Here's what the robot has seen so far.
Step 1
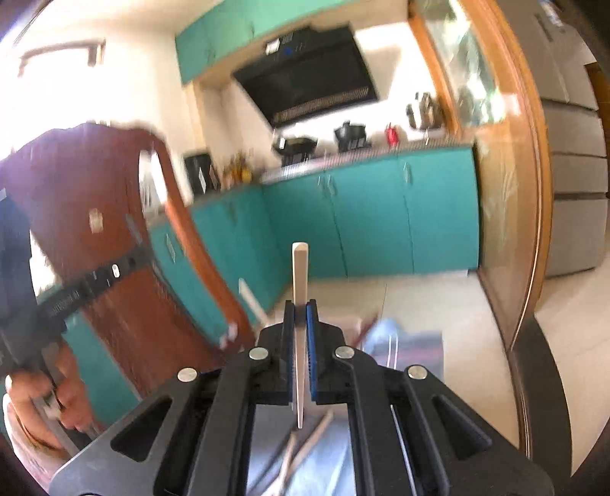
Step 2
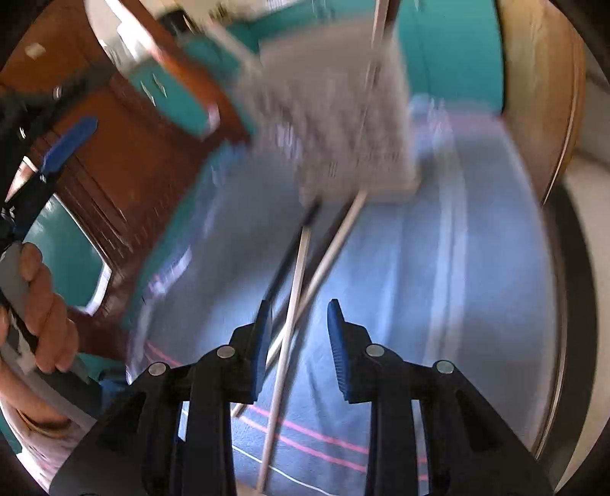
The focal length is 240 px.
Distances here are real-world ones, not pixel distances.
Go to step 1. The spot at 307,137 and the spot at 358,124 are 1 foot apart.
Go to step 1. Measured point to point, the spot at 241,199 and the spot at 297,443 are 4 feet apart.
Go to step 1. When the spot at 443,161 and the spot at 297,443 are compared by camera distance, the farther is the spot at 443,161.
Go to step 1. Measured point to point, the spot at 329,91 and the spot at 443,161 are 3 feet apart.
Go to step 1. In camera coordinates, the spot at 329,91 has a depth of 4 feet.
